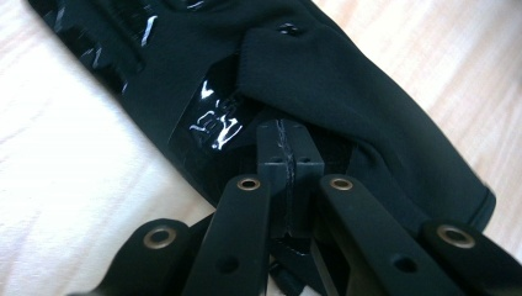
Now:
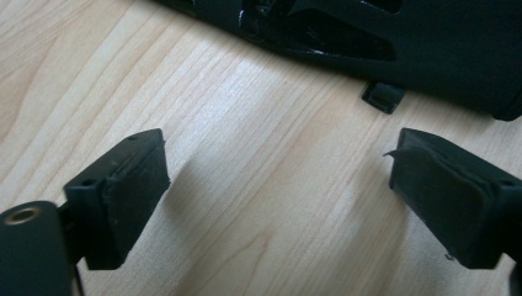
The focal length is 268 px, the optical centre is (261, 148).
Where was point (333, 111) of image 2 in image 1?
out of view
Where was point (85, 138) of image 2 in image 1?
out of view
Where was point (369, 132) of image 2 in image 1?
out of view
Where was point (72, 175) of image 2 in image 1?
out of view
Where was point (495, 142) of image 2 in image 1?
out of view
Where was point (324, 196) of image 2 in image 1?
out of view
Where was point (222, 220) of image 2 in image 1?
out of view
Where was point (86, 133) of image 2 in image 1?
out of view
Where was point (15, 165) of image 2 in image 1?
out of view
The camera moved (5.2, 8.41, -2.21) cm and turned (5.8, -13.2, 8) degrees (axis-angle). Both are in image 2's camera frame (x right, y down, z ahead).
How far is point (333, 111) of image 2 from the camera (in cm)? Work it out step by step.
Match in image 1: out of view, so can't triangulate
Depth ≈ 11.1 cm
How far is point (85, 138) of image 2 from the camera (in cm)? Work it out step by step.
Match in image 1: out of view, so can't triangulate
Depth ≈ 11.1 cm
